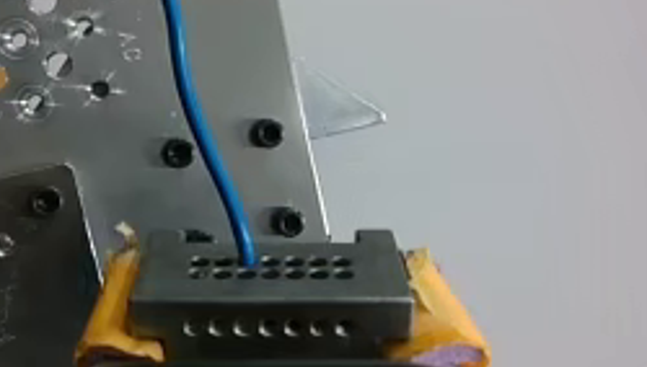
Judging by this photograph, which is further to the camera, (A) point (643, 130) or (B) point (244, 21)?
(A) point (643, 130)

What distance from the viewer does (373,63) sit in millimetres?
279

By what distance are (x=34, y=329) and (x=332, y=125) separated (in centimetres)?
12.0

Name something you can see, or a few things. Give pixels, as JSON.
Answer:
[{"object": "connector", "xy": [270, 288]}, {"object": "blue cable", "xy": [185, 76]}]

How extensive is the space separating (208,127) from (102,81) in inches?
1.43

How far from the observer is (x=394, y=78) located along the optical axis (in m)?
0.28

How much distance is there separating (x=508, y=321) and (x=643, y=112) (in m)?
0.10

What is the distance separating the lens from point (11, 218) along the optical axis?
228 mm

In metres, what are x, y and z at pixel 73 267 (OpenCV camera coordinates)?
(-0.076, 0.026, 0.234)

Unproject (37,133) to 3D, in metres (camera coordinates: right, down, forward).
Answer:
(-0.088, -0.016, 0.233)

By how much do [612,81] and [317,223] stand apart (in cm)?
13.1

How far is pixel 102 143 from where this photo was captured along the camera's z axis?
9.40 inches

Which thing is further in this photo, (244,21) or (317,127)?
(317,127)

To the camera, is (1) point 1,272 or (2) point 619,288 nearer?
(1) point 1,272

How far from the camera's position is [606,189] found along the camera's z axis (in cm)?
31.4

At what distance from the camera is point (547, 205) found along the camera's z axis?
1.007 ft

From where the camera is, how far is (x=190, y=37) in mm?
244

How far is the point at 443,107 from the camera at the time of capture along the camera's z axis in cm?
28.8
